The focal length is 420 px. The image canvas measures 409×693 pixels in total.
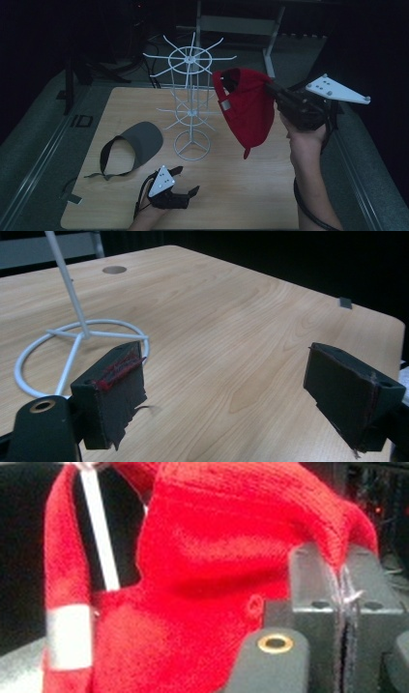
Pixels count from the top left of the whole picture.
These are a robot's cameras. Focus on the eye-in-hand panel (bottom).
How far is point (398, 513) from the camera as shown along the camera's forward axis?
6.565 feet

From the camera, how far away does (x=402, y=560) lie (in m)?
1.94

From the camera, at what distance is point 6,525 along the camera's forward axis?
135.1 cm

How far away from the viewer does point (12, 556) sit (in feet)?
4.58

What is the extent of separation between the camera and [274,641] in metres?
0.07

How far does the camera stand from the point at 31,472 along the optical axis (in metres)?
1.33

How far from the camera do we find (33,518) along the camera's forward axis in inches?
54.84

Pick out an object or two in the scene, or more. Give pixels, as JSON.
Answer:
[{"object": "red cap", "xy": [216, 579]}]
